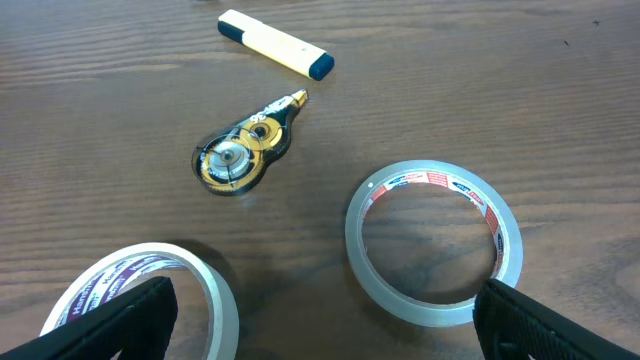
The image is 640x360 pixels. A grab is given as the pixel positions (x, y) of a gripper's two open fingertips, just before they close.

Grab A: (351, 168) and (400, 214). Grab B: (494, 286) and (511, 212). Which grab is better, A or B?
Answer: A

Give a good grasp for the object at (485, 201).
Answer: [[340, 188], [388, 214]]

